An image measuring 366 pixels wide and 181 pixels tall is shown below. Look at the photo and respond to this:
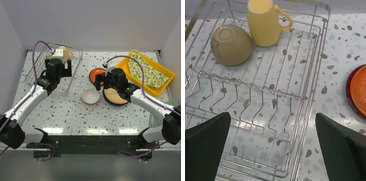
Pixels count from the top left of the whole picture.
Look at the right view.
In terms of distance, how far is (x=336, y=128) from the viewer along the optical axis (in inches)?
3.85

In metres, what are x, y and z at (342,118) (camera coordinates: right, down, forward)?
(0.168, 0.070, 0.359)

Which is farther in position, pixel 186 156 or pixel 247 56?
pixel 247 56

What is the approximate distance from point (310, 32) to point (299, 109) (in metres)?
0.235

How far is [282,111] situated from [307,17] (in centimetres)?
31.1

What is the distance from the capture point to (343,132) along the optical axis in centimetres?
9.0

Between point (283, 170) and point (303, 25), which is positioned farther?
point (303, 25)

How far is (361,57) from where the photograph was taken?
1.330ft

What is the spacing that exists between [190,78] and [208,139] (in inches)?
14.75

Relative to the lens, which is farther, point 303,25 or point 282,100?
point 303,25

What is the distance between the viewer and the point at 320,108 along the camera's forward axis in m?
0.370

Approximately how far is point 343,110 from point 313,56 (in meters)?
0.170

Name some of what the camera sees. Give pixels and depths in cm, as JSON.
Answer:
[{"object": "rack", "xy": [256, 99], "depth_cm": 39.0}, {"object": "mug", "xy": [265, 22], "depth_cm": 32.8}, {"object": "tan bowl", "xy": [231, 44], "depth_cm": 35.2}]

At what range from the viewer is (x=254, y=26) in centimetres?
34.4

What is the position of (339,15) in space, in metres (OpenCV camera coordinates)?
(0.202, -0.237, 0.455)

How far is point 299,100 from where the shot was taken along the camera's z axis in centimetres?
38.1

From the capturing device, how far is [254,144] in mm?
355

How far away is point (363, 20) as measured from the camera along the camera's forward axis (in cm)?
44.3
